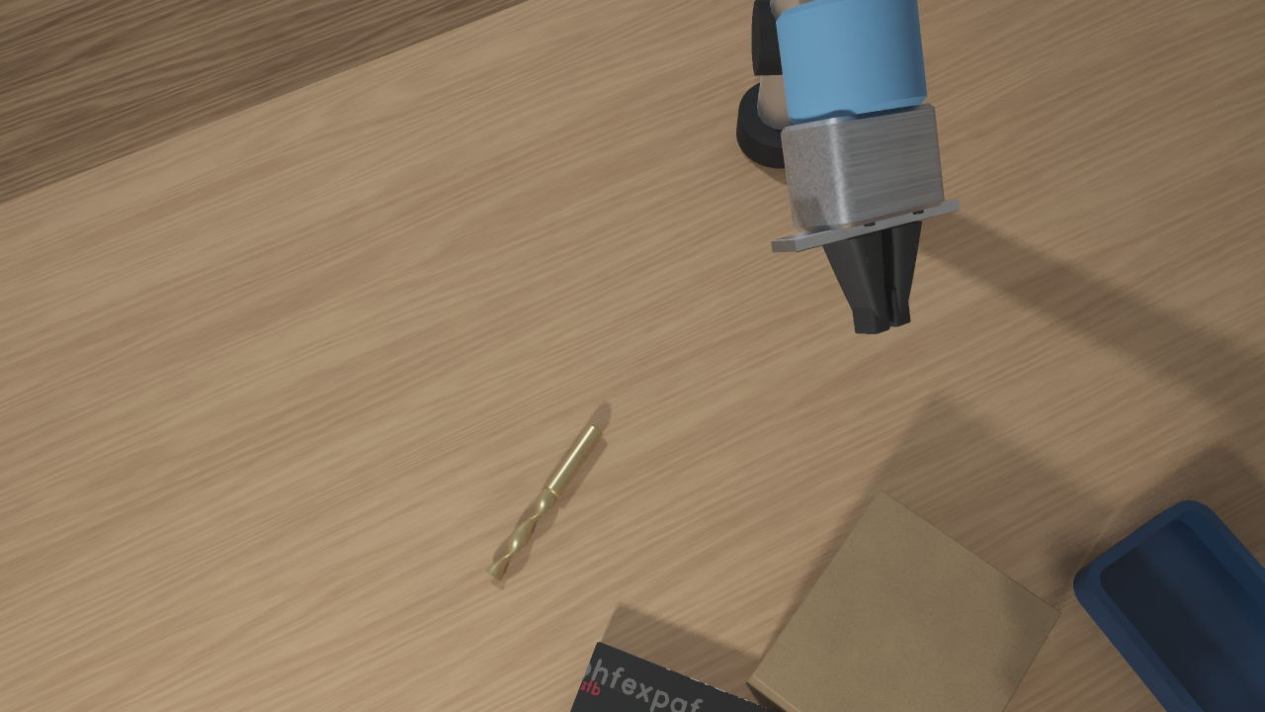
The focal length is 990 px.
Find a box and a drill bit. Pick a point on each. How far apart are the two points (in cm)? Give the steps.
Box: at (905, 626), depth ≈ 60.0 cm
Drill bit: at (548, 497), depth ≈ 67.8 cm
Difference across the image ≈ 23.3 cm
Depth difference = 67.8 − 60.0 = 7.8 cm
Total distance = √(difference across the image² + depth difference²) = √(23.3² + 7.8²) = 24.6 cm
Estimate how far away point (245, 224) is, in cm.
78.6
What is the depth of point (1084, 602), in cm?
64.2
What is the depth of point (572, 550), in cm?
67.1
